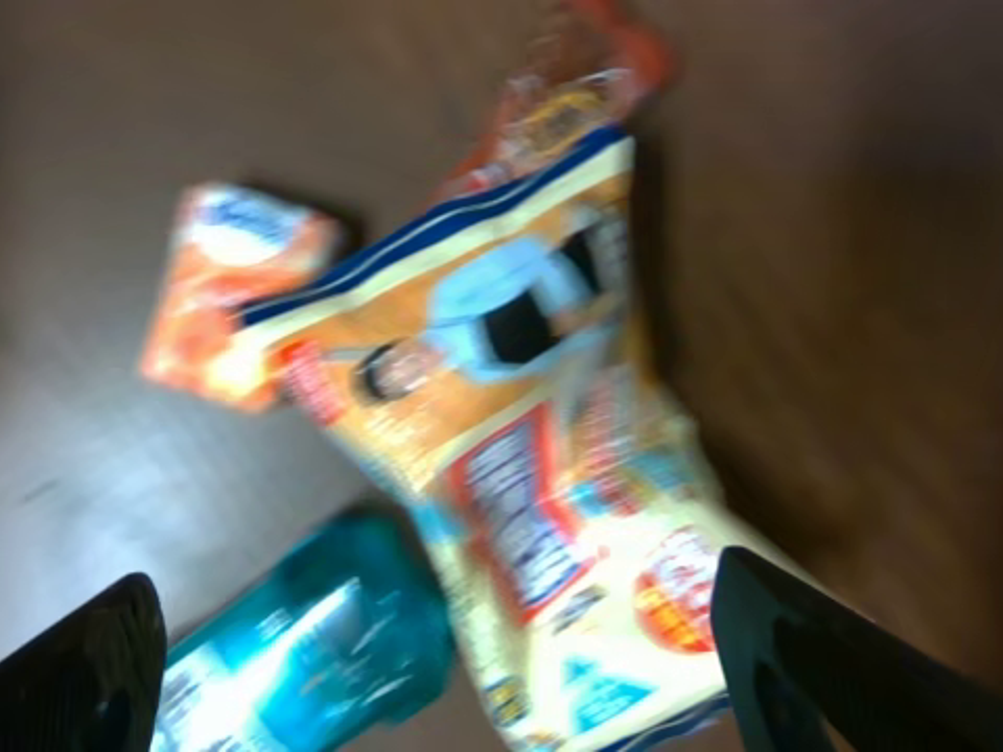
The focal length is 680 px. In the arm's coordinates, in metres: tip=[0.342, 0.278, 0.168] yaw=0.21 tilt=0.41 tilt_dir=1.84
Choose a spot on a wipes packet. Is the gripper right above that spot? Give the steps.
Wipes packet: at (452, 347)
Going straight down, the gripper lands at: (431, 475)
Offset right in the picture ≈ 0.007 m
Offset up in the picture ≈ 0.041 m
Picture right, in the arm's axes = (cos(yaw), sin(yaw)) = (cos(0.21), sin(0.21)) = (0.978, 0.208)
Picture up, in the arm's axes = (-sin(yaw), cos(yaw)) = (-0.208, 0.978)
Move = offset right × picture right + offset up × picture up = 0.007 × (0.978, 0.208) + 0.041 × (-0.208, 0.978) = (-0.002, 0.042) m
Goal = tip + move = (0.342, 0.278) + (-0.002, 0.042) = (0.340, 0.320) m
Length of the move = √((-0.002)² + 0.042²) = 0.042 m
Lined up (within 0.02 m)? 0.042 ≥ 0.02, so no
